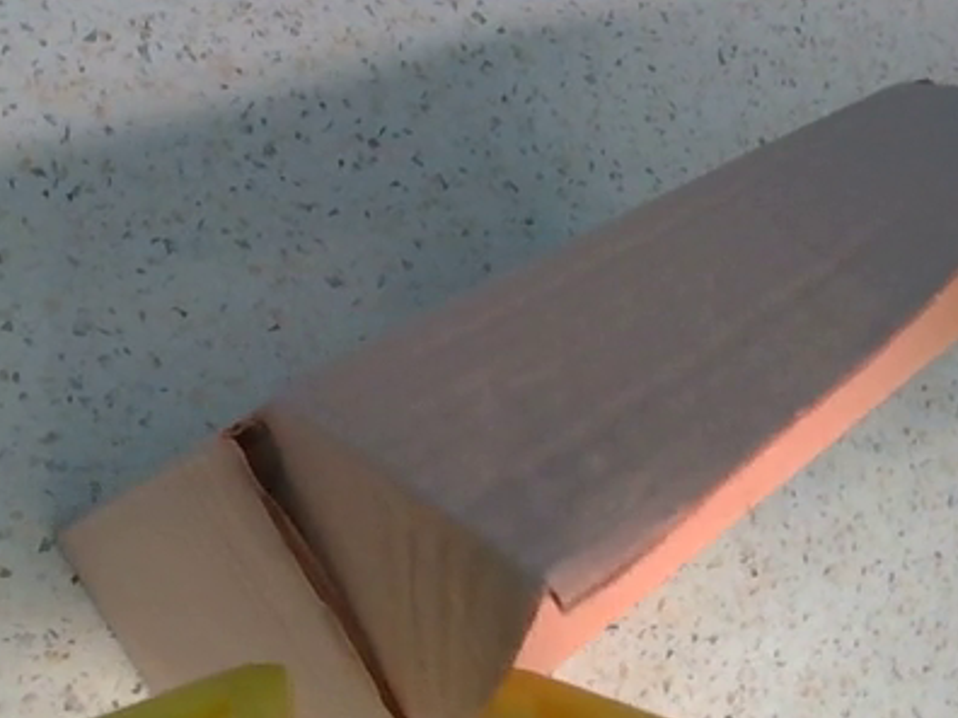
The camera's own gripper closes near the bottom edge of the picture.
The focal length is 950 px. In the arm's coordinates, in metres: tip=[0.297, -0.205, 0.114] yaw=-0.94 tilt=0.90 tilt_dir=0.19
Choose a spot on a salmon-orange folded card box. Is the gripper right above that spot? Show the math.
Salmon-orange folded card box: at (659, 359)
Going straight down, the gripper lands at: (331, 710)
Gap right in the picture ≈ 0.029 m
Gap up in the picture ≈ 0.037 m
Picture right, in the arm's axes = (cos(yaw), sin(yaw)) = (cos(-0.94), sin(-0.94)) = (0.590, -0.808)
Picture up, in the arm's axes = (-sin(yaw), cos(yaw)) = (0.808, 0.590)
Move = gap right × picture right + gap up × picture up = 0.029 × (0.590, -0.808) + 0.037 × (0.808, 0.590) = (0.047, -0.002) m
New position = tip + move = (0.297, -0.205) + (0.047, -0.002) = (0.344, -0.207) m
Distance to move = √(0.047² + (-0.002)²) = 0.047 m
Lined up (within 0.02 m)? 0.047 ≥ 0.02, so no
